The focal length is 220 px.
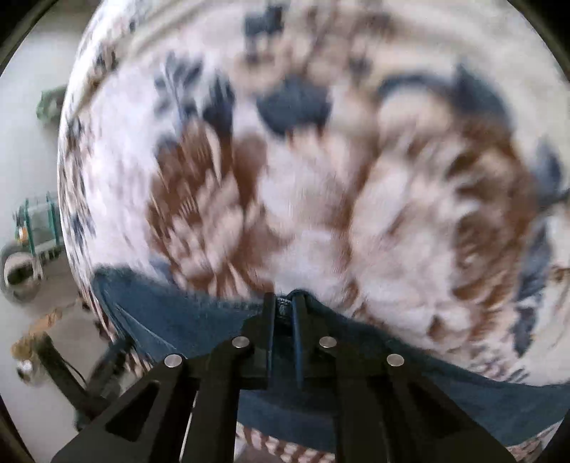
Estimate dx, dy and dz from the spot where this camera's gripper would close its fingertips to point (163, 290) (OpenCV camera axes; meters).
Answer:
(-0.096, 0.002, 0.022)

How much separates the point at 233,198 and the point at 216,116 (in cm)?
4.0

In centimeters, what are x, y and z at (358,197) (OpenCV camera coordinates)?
(2.7, -1.6, 7.6)

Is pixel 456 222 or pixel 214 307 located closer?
pixel 456 222

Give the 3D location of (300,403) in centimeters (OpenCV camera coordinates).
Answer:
(0.9, 9.3, 10.1)

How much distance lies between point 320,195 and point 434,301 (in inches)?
2.59

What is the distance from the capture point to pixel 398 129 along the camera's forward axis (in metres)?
0.061

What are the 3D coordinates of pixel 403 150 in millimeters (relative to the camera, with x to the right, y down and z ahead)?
(41, -32, 63)

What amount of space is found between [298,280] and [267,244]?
21 mm

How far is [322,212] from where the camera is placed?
8.4 cm

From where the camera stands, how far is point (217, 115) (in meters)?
0.086

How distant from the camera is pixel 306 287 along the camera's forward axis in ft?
0.325

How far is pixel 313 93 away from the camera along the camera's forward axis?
0.068 m

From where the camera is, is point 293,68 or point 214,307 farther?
point 214,307

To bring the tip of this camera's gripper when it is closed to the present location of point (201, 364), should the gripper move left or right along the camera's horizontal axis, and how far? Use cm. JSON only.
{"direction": "left", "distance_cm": 3.2}

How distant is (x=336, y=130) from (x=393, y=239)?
45 mm

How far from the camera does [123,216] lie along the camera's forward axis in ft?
0.470

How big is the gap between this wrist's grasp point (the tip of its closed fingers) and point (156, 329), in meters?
0.116

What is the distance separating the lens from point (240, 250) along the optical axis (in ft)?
0.349

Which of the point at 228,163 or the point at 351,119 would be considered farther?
the point at 228,163

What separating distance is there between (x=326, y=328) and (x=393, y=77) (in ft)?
0.335

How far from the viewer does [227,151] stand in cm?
9.1

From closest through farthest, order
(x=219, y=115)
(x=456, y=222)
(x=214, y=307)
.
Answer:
(x=456, y=222), (x=219, y=115), (x=214, y=307)

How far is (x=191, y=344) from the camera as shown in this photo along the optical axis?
5.16 inches

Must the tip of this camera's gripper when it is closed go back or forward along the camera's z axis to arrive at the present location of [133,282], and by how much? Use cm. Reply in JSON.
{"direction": "forward", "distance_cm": 3.8}

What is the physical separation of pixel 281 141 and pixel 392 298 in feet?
0.259

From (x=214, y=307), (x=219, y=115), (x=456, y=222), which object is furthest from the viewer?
(x=214, y=307)
